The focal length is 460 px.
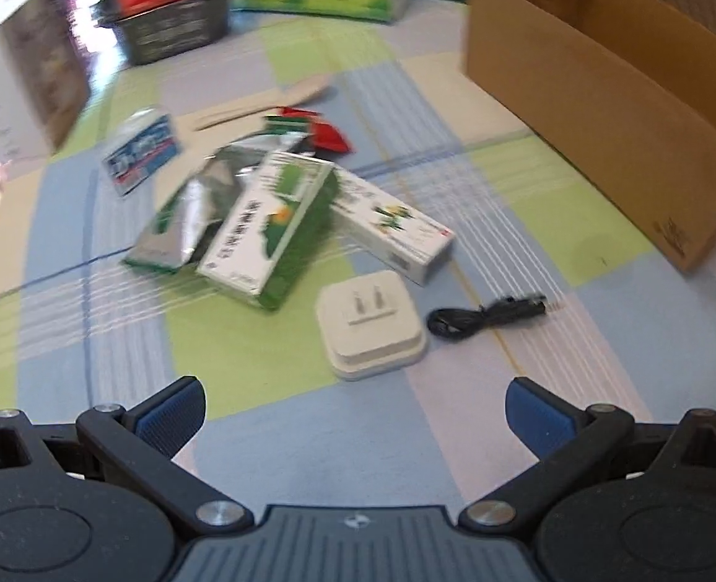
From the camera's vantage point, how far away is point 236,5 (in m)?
0.595

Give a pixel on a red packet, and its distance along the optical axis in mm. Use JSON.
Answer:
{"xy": [326, 129], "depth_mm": 403}

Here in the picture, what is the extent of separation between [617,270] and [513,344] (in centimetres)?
11.9

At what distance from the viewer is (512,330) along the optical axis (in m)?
0.312

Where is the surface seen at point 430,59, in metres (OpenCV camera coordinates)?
(0.088, -0.278, 0.504)

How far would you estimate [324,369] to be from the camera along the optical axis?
303 mm

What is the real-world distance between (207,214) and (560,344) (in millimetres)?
274

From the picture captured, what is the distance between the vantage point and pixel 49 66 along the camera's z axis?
39.3 cm

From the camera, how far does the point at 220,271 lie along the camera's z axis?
1.024 ft

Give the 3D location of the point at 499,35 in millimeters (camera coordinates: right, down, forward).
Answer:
(141, -251, 393)

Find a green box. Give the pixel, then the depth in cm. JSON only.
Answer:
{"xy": [273, 228], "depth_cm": 31.7}

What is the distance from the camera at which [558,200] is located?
1.240ft

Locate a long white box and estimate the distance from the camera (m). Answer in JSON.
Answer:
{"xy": [397, 225], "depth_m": 0.336}

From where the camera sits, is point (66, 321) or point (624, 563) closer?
point (624, 563)

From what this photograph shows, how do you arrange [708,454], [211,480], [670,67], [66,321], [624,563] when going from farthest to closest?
[670,67] > [66,321] > [211,480] > [708,454] > [624,563]

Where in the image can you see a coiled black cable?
(484, 315)

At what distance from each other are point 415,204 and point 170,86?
35.2 centimetres

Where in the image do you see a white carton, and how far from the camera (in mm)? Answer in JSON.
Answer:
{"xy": [7, 67], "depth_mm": 329}

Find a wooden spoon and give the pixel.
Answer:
[261,107]

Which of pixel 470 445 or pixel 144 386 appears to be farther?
pixel 144 386

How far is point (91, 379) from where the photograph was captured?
0.299m

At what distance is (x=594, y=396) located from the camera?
27.9cm

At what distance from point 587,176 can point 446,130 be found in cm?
14.5
